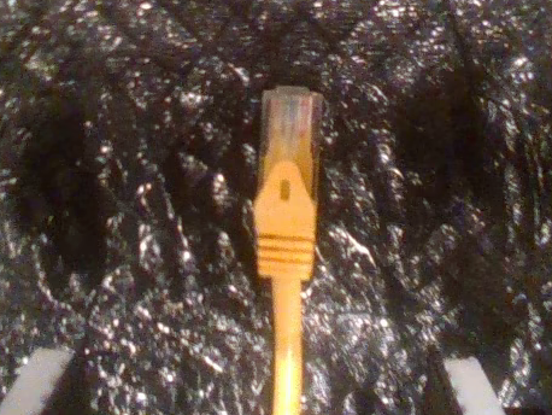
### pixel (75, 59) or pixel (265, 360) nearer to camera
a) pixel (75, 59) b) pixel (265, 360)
a)

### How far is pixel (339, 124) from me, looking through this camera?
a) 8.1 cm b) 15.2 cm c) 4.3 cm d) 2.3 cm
b)

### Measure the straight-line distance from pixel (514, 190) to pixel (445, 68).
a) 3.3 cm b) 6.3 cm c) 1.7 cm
a)

